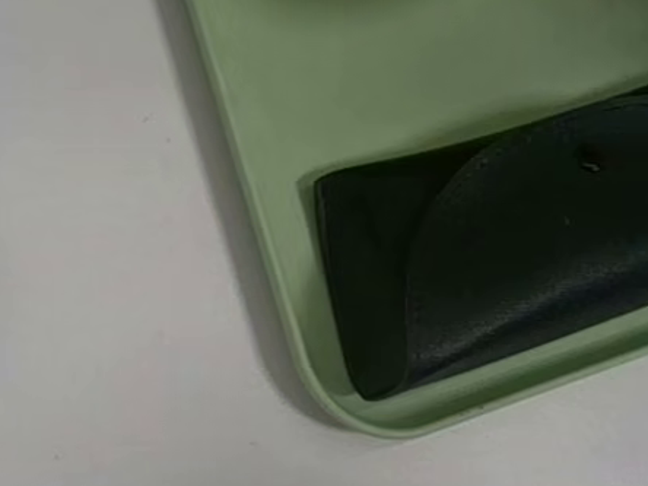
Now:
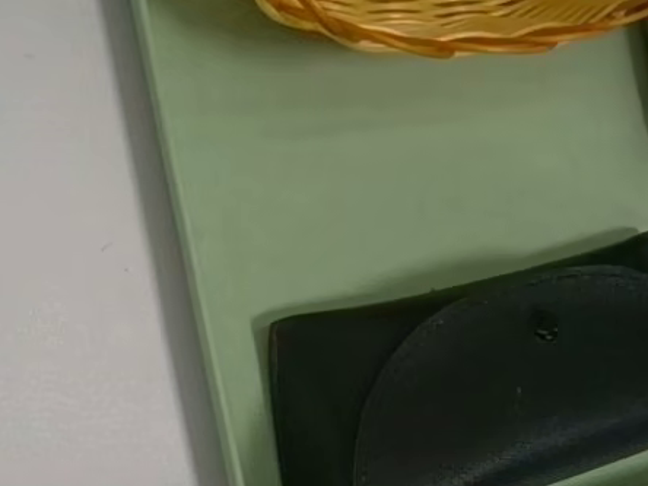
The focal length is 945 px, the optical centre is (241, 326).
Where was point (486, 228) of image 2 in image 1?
[526, 75]
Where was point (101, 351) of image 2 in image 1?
[150, 220]
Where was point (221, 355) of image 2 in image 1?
[268, 216]
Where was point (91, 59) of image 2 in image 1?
out of view
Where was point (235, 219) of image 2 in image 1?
[271, 83]
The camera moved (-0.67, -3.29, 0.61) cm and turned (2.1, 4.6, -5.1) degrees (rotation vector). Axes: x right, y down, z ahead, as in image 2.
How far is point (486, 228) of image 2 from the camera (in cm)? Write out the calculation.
Same point in image 1: (526, 75)
Lens distortion: small
With the camera's turn undone = (526, 75) rotated by (-2.1, -4.6, 5.1) degrees = (462, 139)
Parallax in y = 139 − 228 = -89 px
Pixels from centre = 139 − 326 = -187 px
Depth = (focal length × move down − pixels from centre × move ahead) / parallax = (945 × (-3.29) − (-187) × 0.61) / (-89) = (-3109.05 − (-114.07)) / (-89) = -2994.98 / (-89) = 33.7 cm
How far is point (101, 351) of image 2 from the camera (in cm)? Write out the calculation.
Same point in image 1: (150, 220)
Lens distortion: small
With the camera's turn undone = (150, 220) rotated by (-2.1, -4.6, 5.1) degrees = (82, 243)
Parallax in y = 243 − 351 = -108 px
Pixels from centre = 243 − 326 = -83 px
Depth = (focal length × move down − pixels from centre × move ahead) / parallax = (945 × (-3.29) − (-83) × 0.61) / (-108) = (-3109.05 − (-50.63)) / (-108) = -3058.42 / (-108) = 28.3 cm
